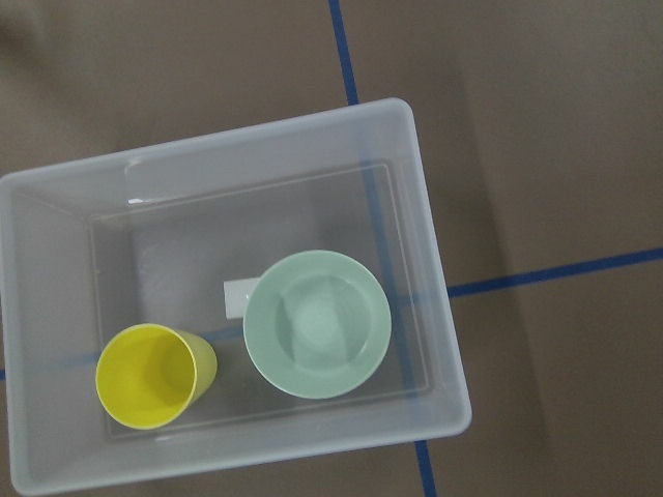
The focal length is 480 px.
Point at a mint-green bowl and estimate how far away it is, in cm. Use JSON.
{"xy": [318, 316], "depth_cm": 43.1}
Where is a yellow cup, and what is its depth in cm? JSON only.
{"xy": [155, 368], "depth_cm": 42.6}
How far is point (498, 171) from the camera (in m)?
0.44
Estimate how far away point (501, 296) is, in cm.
42.3
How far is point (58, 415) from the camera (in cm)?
39.1
